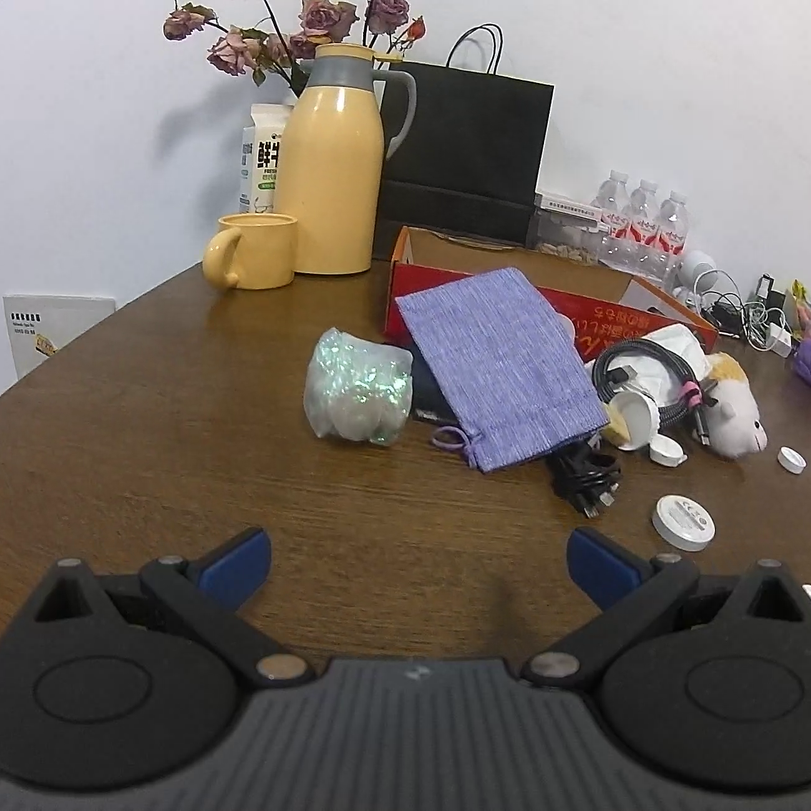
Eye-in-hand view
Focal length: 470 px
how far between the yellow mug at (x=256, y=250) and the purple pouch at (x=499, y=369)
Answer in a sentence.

It comes to 32.7 centimeters.

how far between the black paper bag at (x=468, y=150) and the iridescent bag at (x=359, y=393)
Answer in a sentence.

It comes to 55.3 centimeters.

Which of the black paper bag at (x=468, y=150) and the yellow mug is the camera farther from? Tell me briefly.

Probably the black paper bag.

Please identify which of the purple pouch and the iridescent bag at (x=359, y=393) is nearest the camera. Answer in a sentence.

The iridescent bag is closer.

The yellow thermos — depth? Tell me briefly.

Maybe 49.9 centimeters.

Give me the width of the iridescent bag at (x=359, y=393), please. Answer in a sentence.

I'd put it at 5.8 centimeters.

